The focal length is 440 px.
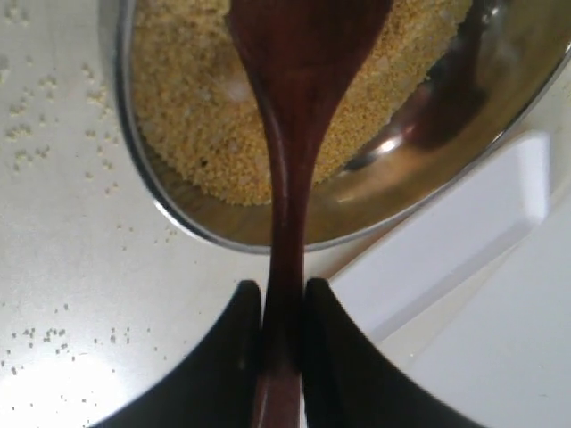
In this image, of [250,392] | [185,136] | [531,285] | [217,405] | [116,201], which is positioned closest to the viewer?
[217,405]

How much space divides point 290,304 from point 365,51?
6.2cm

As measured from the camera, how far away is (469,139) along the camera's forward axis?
160 millimetres

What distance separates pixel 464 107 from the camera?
16.0cm

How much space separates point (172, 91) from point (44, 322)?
0.170m

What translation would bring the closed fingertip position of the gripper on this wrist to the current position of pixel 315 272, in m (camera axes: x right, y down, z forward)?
(0.023, 0.022, 0.189)

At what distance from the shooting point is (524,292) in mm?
493

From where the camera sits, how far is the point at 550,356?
472mm

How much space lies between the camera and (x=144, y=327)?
259mm

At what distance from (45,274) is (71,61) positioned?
0.102m

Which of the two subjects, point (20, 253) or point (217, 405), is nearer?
point (217, 405)

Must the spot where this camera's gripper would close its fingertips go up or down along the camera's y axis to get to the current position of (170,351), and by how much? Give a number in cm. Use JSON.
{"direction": "down", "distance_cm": 7.2}

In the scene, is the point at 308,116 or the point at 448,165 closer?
the point at 308,116

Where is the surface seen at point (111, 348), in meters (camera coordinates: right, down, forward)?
(-0.100, 0.089, 0.258)

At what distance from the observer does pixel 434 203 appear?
30.4 centimetres

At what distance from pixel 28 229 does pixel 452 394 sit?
1.926 ft

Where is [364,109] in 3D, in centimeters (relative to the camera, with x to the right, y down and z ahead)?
(2.8, -3.0, 15.2)

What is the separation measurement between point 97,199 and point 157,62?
0.336ft

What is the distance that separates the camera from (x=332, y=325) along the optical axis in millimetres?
91

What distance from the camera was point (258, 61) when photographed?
0.097 m

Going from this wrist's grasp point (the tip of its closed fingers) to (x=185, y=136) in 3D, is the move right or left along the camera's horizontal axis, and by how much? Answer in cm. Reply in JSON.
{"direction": "left", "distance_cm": 2.5}

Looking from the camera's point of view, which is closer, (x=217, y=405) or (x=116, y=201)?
(x=217, y=405)

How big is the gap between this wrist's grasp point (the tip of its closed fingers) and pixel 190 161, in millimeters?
48

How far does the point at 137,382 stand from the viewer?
30.2 cm

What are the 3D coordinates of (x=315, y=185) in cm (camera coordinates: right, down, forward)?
(1.2, -0.4, 16.5)

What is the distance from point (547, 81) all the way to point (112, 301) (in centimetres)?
21.4

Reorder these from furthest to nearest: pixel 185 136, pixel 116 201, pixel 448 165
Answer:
pixel 116 201 > pixel 448 165 > pixel 185 136
